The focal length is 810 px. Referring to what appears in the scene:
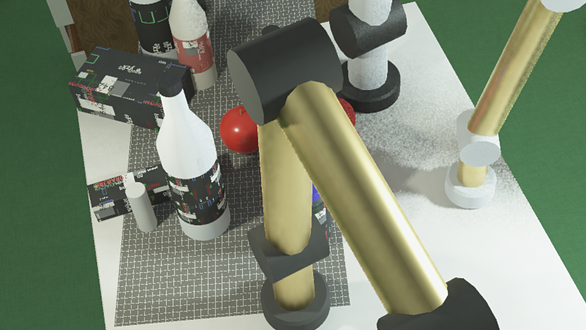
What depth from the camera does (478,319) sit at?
656mm

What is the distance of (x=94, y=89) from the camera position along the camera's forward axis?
1329mm

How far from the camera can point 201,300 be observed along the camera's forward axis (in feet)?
3.753

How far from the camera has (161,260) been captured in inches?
46.85

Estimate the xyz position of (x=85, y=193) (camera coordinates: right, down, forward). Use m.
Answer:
(-0.563, 0.077, 2.204)

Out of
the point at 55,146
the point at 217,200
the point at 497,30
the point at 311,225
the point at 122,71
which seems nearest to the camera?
the point at 311,225

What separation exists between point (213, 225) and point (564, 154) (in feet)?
4.283

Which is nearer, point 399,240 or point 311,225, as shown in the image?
point 399,240

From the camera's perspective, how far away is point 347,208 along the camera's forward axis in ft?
2.218

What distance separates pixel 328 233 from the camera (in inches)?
46.34

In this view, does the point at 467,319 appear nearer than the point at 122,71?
Yes

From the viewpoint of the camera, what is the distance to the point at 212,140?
1083 millimetres

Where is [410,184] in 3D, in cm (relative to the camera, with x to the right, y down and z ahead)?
(18.1, 3.0, 124.5)

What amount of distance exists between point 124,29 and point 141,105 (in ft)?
1.860

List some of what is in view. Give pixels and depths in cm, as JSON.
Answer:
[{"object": "bottle", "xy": [190, 164], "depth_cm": 106.8}, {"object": "box", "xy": [125, 87], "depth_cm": 132.7}, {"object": "cylinder", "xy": [141, 206], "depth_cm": 117.4}]

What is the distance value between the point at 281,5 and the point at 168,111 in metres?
0.574

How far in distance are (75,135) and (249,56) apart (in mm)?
1761

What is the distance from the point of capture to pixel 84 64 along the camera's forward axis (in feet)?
4.487
